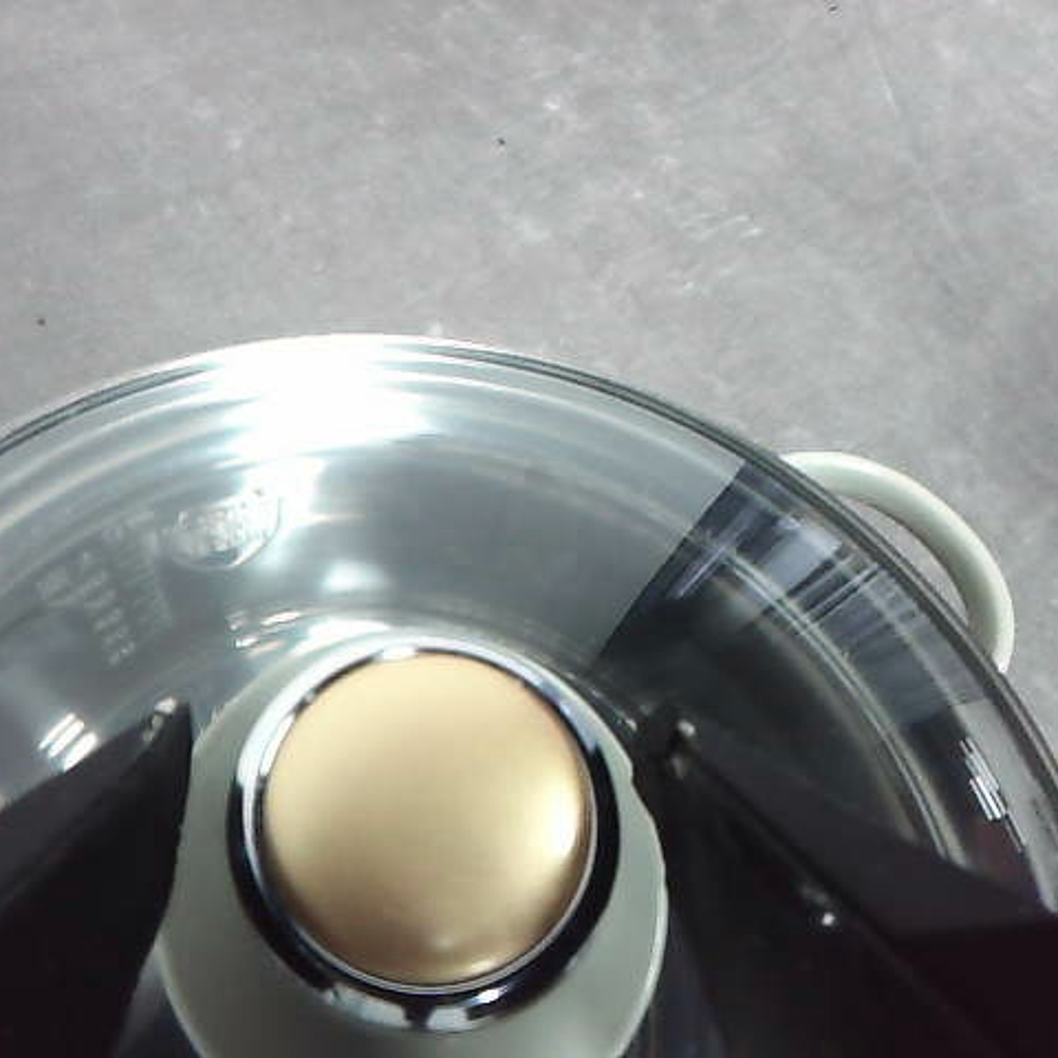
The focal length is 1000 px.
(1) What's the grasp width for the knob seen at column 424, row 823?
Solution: about 3.7 cm
